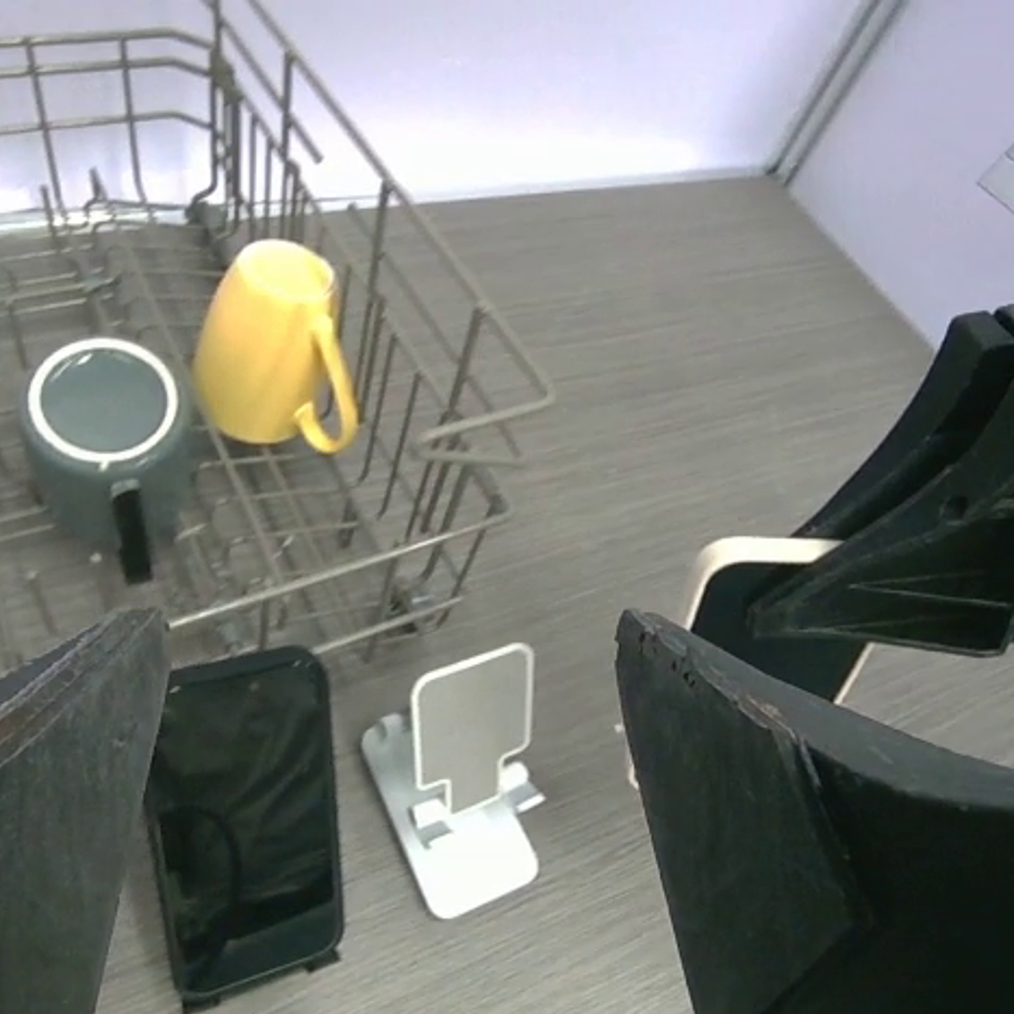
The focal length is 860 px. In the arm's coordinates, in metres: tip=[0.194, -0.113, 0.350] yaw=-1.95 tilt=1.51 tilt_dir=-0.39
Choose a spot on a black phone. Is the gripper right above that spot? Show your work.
Black phone: pixel (242, 782)
Going straight down, the gripper lands at: (282, 930)
Error right in the image ≈ -0.023 m
Error up in the image ≈ 0.042 m
Image right, in the arm's axes = (cos(yaw), sin(yaw)) = (cos(-1.95), sin(-1.95)) = (-0.370, -0.929)
Image up, in the arm's axes = (-sin(yaw), cos(yaw)) = (0.929, -0.370)
Move = error right · image right + error up · image up = -0.023 · (-0.370, -0.929) + 0.042 · (0.929, -0.370) = (0.048, 0.006) m
New position = tip + move = (0.194, -0.113) + (0.048, 0.006) = (0.242, -0.107) m
Length of the move = √(0.048² + 0.006²) = 0.048 m
Lined up (within 0.02 m)? 0.048 ≥ 0.02, so no
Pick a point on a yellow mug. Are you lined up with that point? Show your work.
Yellow mug: pixel (265, 352)
Going straight down, the gripper lands at: (282, 930)
Error right in the image ≈ -0.036 m
Error up in the image ≈ 0.291 m
Image right, in the arm's axes = (cos(yaw), sin(yaw)) = (cos(-1.95), sin(-1.95)) = (-0.370, -0.929)
Image up, in the arm's axes = (-sin(yaw), cos(yaw)) = (0.929, -0.370)
Move = error right · image right + error up · image up = -0.036 · (-0.370, -0.929) + 0.291 · (0.929, -0.370) = (0.284, -0.074) m
New position = tip + move = (0.194, -0.113) + (0.284, -0.074) = (0.478, -0.187) m
Length of the move = √(0.284² + (-0.074)²) = 0.293 m
Lined up (within 0.02 m)? 0.293 ≥ 0.02, so no
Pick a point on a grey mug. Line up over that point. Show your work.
Grey mug: pixel (107, 411)
Going straight down, the gripper lands at: (282, 930)
Error right in the image ≈ -0.109 m
Error up in the image ≈ 0.225 m
Image right, in the arm's axes = (cos(yaw), sin(yaw)) = (cos(-1.95), sin(-1.95)) = (-0.370, -0.929)
Image up, in the arm's axes = (-sin(yaw), cos(yaw)) = (0.929, -0.370)
Move = error right · image right + error up · image up = -0.109 · (-0.370, -0.929) + 0.225 · (0.929, -0.370) = (0.249, 0.018) m
New position = tip + move = (0.194, -0.113) + (0.249, 0.018) = (0.443, -0.095) m
Length of the move = √(0.249² + 0.018²) = 0.250 m
Lined up before moving (within 0.02 m)? 0.250 ≥ 0.02, so no
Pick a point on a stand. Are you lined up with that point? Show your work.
Stand: pixel (454, 797)
Going straight down, the gripper lands at: (282, 930)
Error right in the image ≈ 0.082 m
Error up in the image ≈ 0.068 m
Image right, in the arm's axes = (cos(yaw), sin(yaw)) = (cos(-1.95), sin(-1.95)) = (-0.370, -0.929)
Image up, in the arm's axes = (-sin(yaw), cos(yaw)) = (0.929, -0.370)
Move = error right · image right + error up · image up = 0.082 · (-0.370, -0.929) + 0.068 · (0.929, -0.370) = (0.033, -0.101) m
New position = tip + move = (0.194, -0.113) + (0.033, -0.101) = (0.227, -0.214) m
Length of the move = √(0.033² + (-0.101)²) = 0.106 m
Lined up (within 0.02 m)? 0.106 ≥ 0.02, so no
